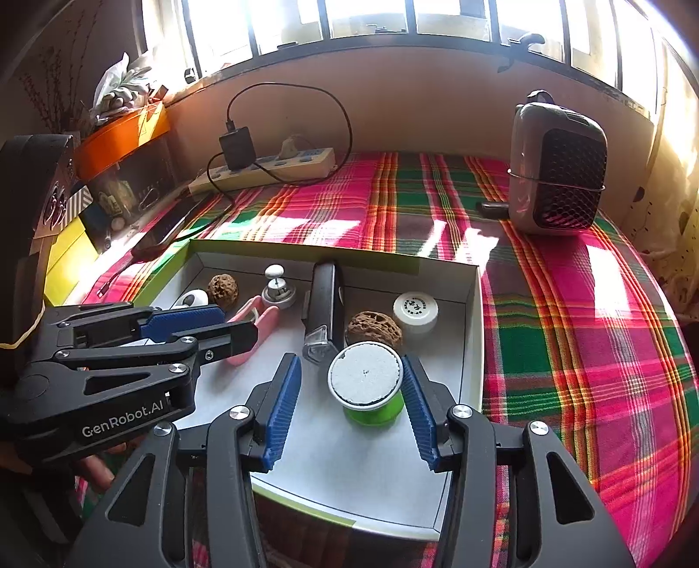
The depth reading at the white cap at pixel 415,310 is 15.1 cm.
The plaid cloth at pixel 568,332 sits 14.3 cm from the camera.
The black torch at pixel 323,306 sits 15.0 cm from the camera.
